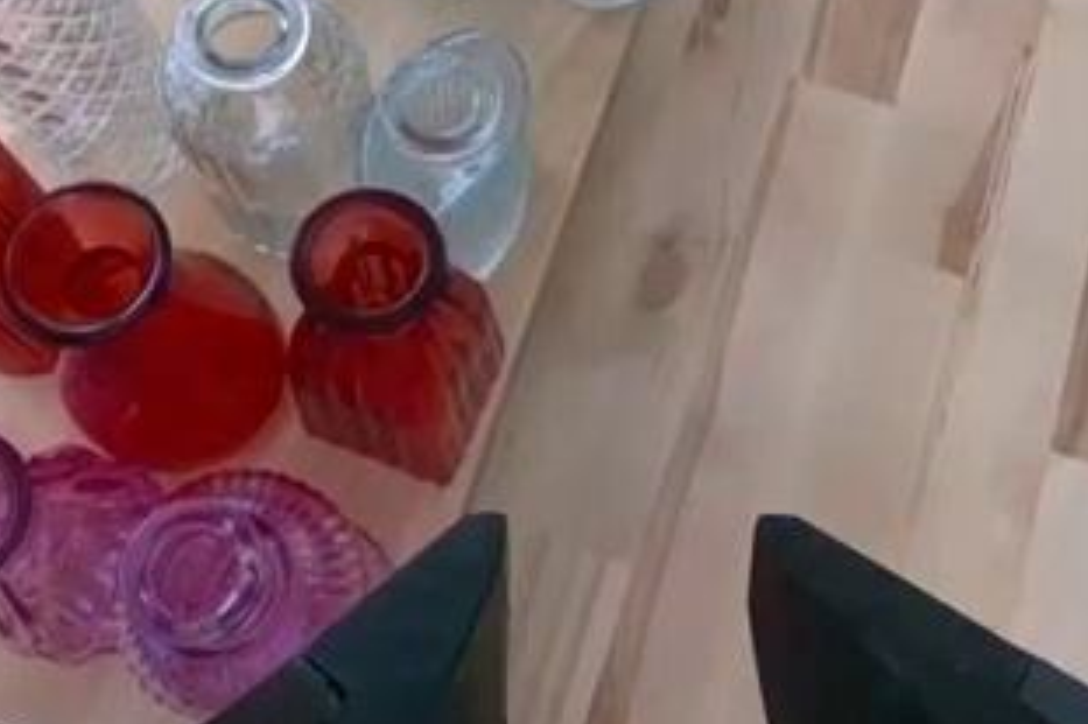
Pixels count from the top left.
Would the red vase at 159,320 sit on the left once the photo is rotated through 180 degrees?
No
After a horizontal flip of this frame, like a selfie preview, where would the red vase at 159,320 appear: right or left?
Right
